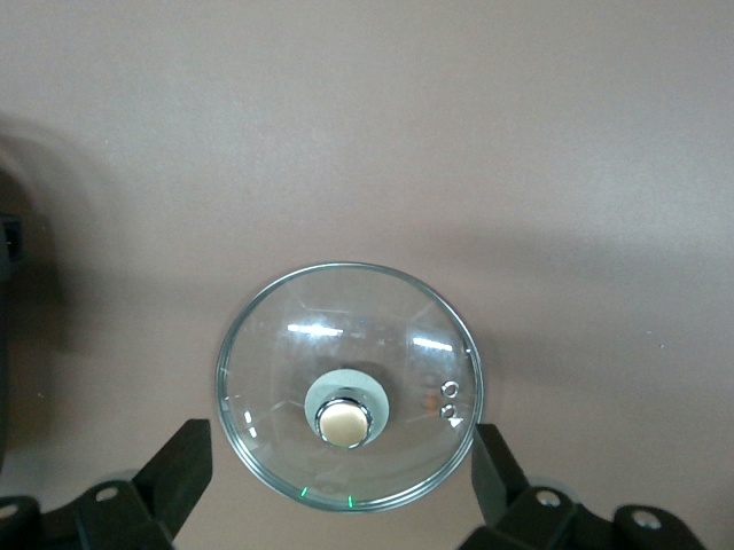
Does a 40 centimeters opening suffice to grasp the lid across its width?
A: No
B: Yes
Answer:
B
